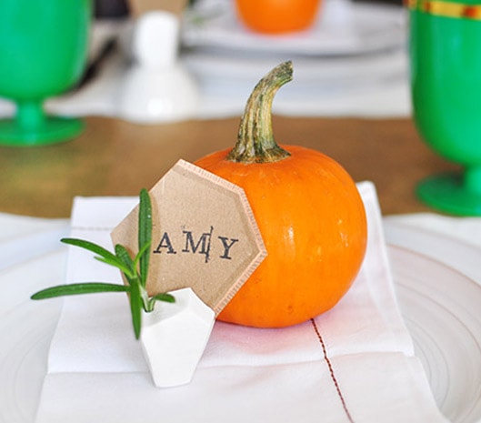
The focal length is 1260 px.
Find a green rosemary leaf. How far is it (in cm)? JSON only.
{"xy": [78, 289], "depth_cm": 49.8}
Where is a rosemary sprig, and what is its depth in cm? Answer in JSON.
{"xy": [124, 266], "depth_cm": 50.5}
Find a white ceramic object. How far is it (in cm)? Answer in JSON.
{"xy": [156, 74], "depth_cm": 99.7}
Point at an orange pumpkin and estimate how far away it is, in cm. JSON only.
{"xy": [291, 218], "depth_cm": 53.1}
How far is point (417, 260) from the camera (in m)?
0.60
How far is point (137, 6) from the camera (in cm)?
105.9
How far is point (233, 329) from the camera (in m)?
0.55
